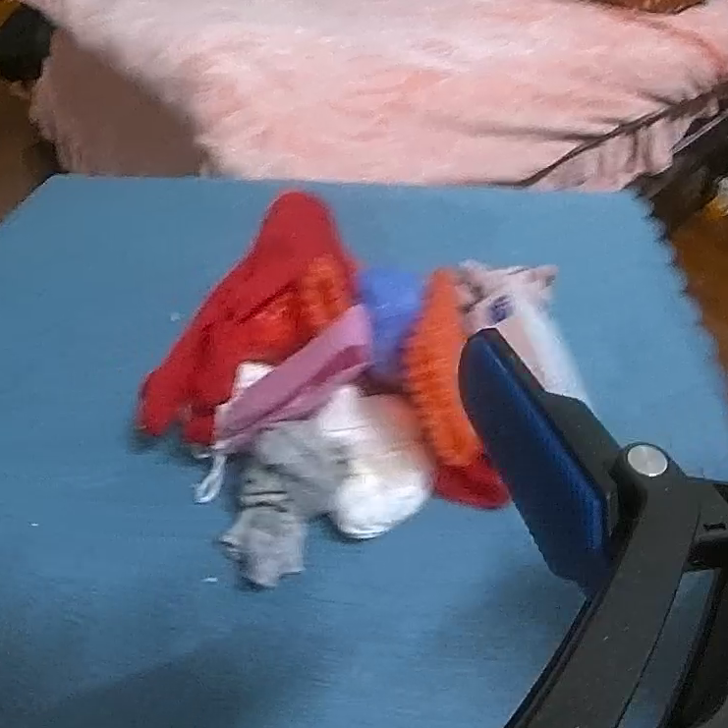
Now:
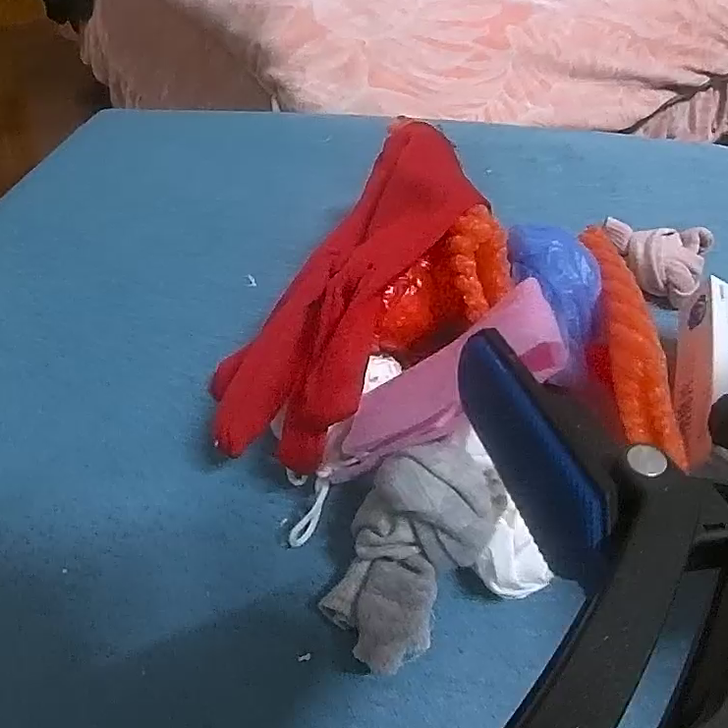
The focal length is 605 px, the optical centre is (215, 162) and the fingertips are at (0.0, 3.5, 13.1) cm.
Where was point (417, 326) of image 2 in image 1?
[277, 340]
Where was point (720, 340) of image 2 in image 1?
[544, 360]
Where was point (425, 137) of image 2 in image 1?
[297, 202]
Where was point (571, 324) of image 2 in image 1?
[387, 343]
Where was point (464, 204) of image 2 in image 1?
[314, 253]
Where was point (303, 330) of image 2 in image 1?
[201, 345]
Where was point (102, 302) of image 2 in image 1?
[54, 332]
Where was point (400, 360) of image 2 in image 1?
[267, 364]
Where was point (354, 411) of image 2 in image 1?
[232, 399]
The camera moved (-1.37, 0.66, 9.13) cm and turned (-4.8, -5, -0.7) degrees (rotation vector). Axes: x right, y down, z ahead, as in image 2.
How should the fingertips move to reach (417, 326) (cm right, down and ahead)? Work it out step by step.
Same point in image 1: (277, 340)
Lens distortion: too large to triangulate
Depth ≈ 20.1 cm
Right of the camera ≈ 7.2 cm
Down from the camera ≈ 5.8 cm
From the fingertips = (right, down, depth) − fingertips = (7.2, 5.8, 20.1) − (0.0, 3.5, 13.1) = (7.2, 2.3, 7.0) cm
If I closed now, would that point be between the fingertips? no
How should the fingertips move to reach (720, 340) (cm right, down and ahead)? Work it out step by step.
Same point in image 1: (544, 360)
Lens distortion: too large to triangulate
Depth ≈ 16.6 cm
Right of the camera ≈ 19.7 cm
Down from the camera ≈ 6.9 cm
From the fingertips = (right, down, depth) − fingertips = (19.7, 6.9, 16.6) − (0.0, 3.5, 13.1) = (19.7, 3.4, 3.5) cm
If I closed now, would that point be between the fingertips? no
